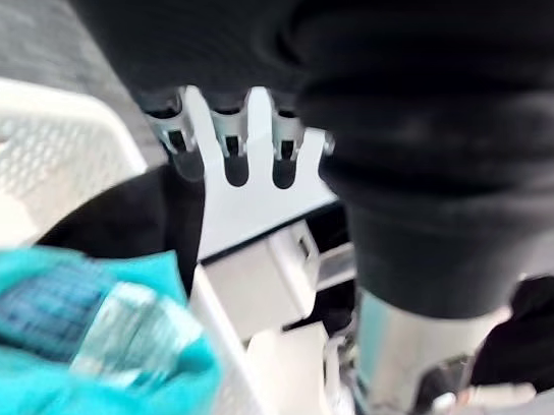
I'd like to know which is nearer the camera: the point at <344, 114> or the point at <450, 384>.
the point at <344, 114>

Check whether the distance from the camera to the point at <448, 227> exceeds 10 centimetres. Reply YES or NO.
NO

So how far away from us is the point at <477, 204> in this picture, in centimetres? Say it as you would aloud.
six centimetres

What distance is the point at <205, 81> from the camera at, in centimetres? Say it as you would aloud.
eight centimetres

